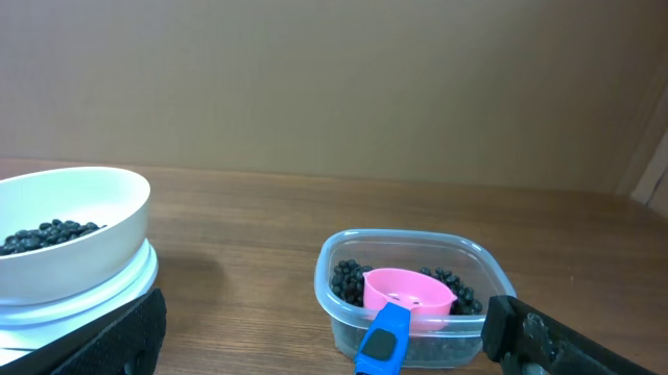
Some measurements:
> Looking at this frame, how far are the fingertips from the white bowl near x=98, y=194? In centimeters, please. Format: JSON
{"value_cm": 38.2}
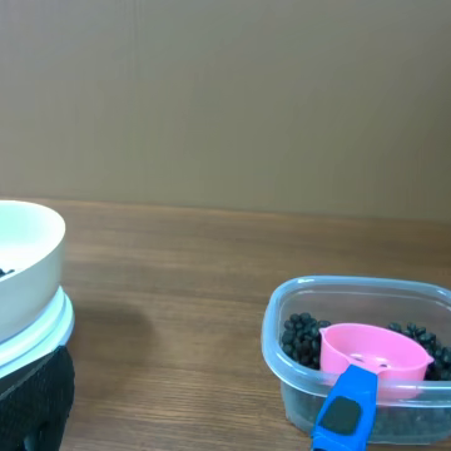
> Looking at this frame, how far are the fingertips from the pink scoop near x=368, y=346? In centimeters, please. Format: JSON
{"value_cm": 24.2}
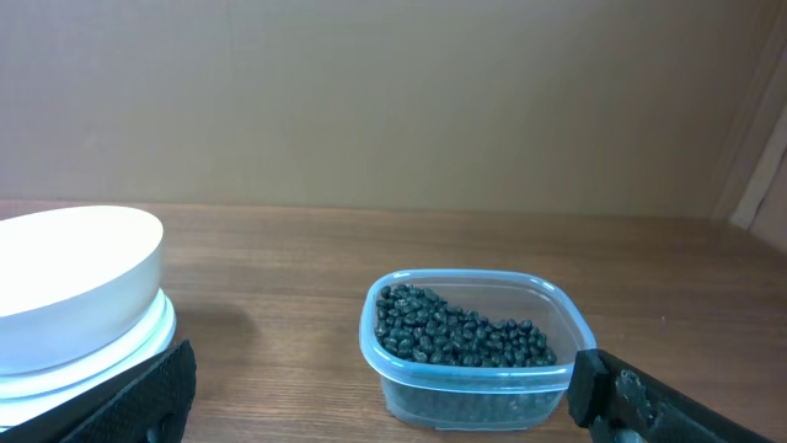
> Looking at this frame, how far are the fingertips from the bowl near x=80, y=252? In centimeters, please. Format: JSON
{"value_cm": 39.2}
